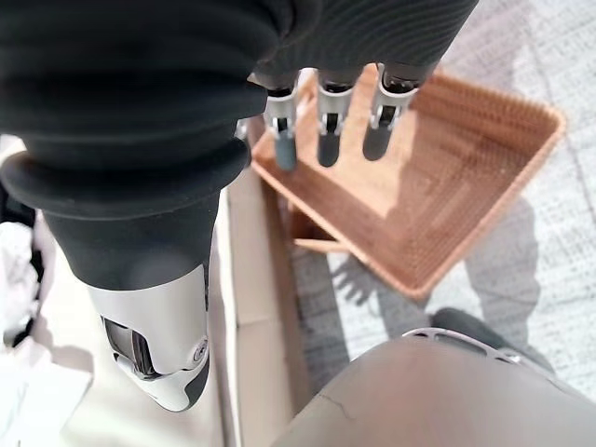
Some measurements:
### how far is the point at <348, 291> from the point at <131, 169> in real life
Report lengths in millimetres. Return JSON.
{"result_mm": 630}

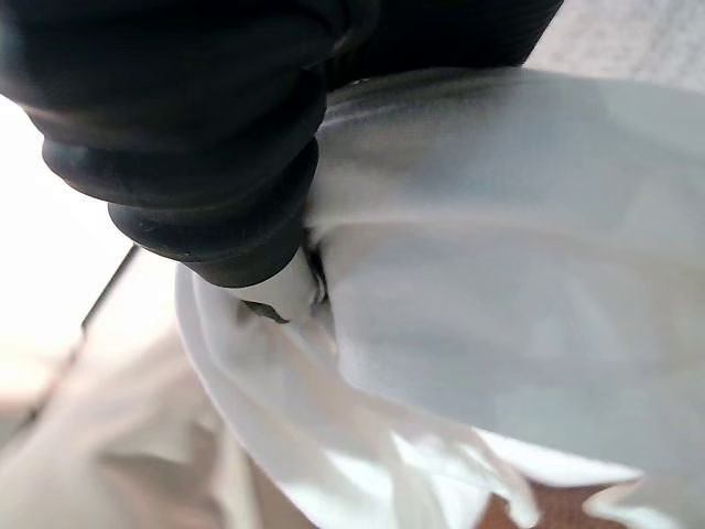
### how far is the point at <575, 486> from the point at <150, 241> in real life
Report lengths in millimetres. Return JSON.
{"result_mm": 200}

